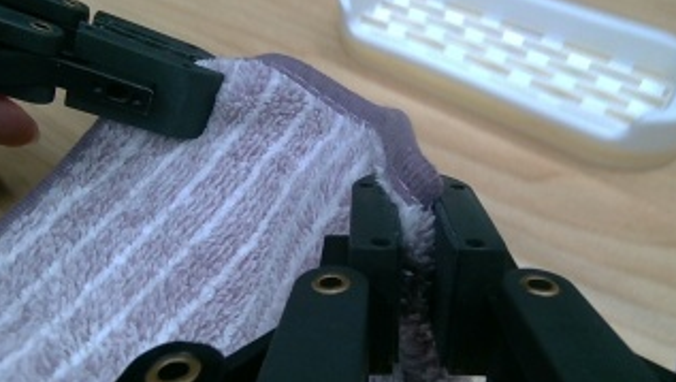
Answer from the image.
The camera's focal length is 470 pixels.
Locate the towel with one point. column 220, row 210
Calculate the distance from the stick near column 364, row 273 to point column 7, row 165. This image doesn't seem to have a stick in it.
